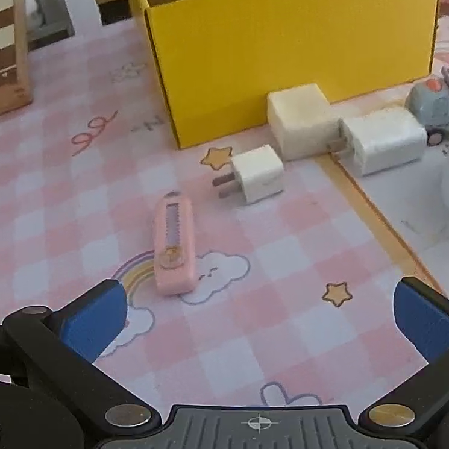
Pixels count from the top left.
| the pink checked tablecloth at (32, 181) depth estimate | 33.6 centimeters |
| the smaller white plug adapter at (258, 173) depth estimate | 28.2 centimeters |
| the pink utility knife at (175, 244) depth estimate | 25.4 centimeters |
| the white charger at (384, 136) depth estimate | 29.4 centimeters |
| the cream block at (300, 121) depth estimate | 31.1 centimeters |
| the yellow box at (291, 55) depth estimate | 32.3 centimeters |
